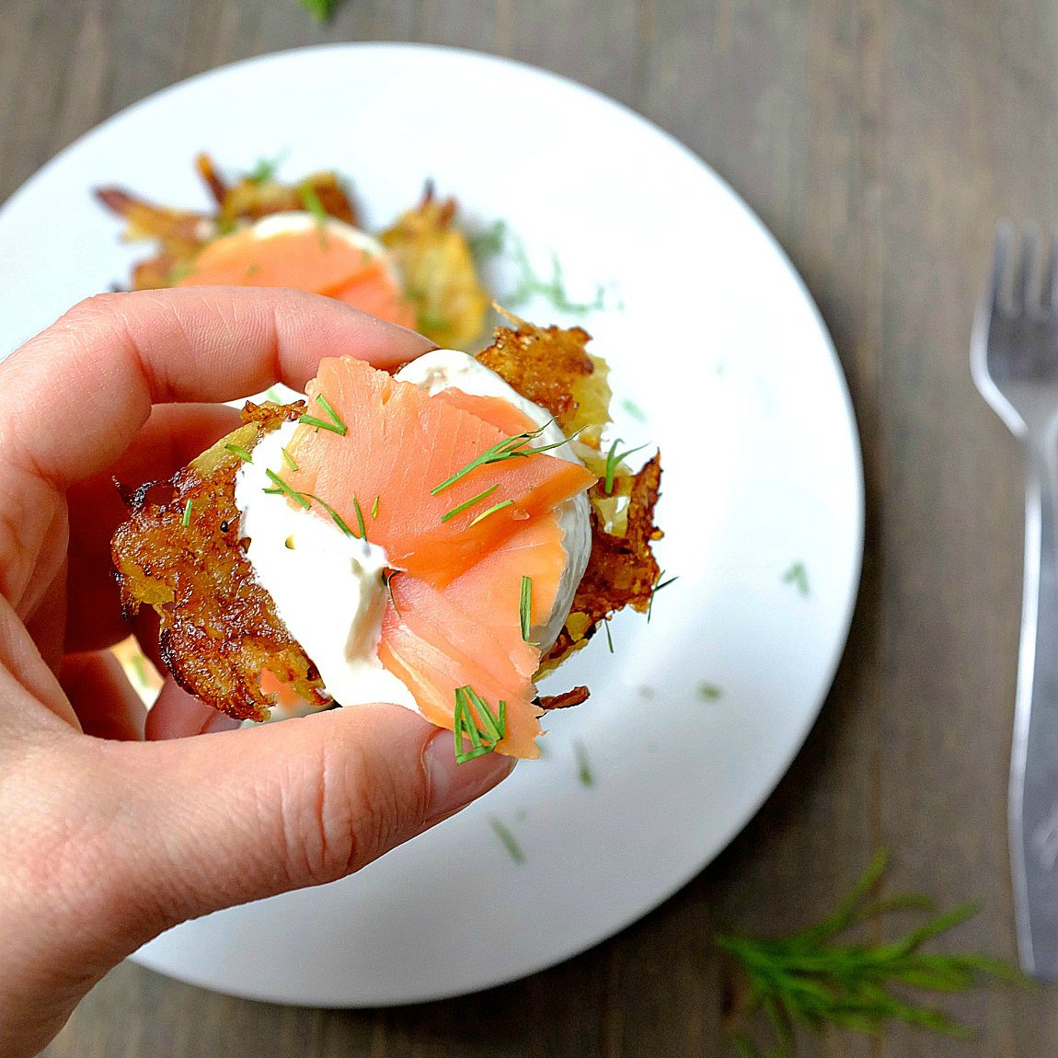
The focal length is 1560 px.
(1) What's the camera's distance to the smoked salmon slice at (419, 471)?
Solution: 20.1 cm.
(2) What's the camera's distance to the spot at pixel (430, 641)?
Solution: 20.3 cm.
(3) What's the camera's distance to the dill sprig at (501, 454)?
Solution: 20.1 cm.
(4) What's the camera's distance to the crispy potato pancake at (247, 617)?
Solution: 21.8 cm.
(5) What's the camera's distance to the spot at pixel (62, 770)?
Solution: 19.7 cm.
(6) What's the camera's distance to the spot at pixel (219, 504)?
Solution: 21.9 cm.
